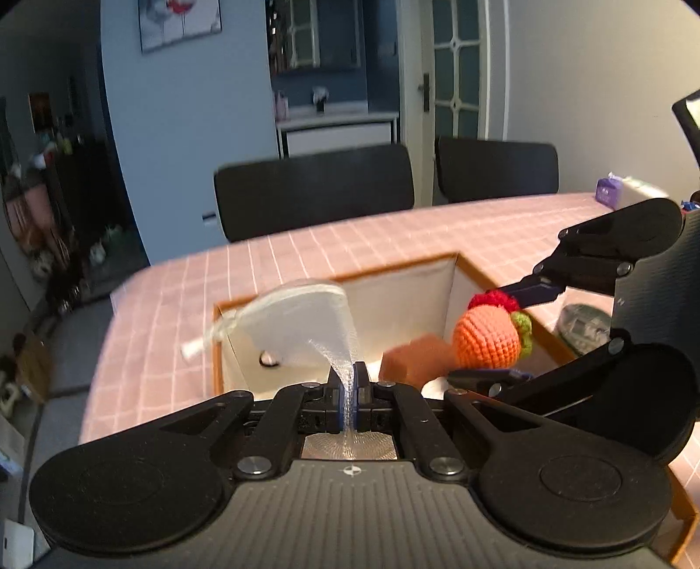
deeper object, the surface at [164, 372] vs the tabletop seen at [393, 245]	tabletop seen at [393, 245]
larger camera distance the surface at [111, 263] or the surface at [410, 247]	surface at [111, 263]
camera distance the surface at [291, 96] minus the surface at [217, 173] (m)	1.367
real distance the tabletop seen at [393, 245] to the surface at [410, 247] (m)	0.026
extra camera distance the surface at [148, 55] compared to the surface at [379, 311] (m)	0.799
